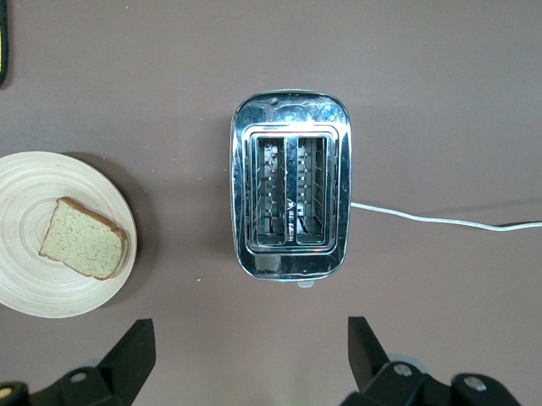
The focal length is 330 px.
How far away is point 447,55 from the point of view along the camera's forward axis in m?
0.55

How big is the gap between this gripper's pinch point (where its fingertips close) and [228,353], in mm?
559

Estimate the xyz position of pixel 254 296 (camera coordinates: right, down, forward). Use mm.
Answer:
(-36, 179, 637)

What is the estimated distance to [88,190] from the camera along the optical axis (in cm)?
57.5

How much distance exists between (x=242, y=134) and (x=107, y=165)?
1.056 ft

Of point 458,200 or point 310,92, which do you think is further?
point 458,200

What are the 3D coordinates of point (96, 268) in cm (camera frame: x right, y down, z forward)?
(-31.6, 11.5, 58.2)

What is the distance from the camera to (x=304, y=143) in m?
0.43

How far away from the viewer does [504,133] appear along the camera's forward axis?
579 millimetres

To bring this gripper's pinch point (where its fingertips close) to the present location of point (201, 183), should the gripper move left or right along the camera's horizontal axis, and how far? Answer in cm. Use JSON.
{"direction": "left", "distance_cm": 11.9}

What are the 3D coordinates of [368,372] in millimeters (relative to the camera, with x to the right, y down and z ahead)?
(34, 60, 116)

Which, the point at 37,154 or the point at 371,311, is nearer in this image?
the point at 37,154

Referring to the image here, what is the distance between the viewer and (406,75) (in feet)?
1.83

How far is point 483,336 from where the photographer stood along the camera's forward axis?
0.66m

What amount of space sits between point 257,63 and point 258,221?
0.941 ft

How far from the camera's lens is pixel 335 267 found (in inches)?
17.29

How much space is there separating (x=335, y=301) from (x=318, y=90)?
398 mm

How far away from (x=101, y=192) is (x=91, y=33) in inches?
10.48

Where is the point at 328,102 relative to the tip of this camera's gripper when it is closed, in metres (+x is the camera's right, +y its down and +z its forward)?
(0.078, -0.183, 0.233)

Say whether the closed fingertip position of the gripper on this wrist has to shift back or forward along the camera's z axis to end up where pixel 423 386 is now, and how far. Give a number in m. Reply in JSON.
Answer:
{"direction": "back", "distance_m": 0.066}

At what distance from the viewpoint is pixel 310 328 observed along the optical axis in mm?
652

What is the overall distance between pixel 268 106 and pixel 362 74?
0.25 meters

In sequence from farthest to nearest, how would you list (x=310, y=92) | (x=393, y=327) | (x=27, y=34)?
(x=393, y=327) → (x=27, y=34) → (x=310, y=92)

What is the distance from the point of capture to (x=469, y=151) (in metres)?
0.58

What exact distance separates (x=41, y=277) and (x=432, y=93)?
0.80 m

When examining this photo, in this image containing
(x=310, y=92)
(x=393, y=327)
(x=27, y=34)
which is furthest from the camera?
(x=393, y=327)

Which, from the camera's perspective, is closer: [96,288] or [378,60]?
[378,60]
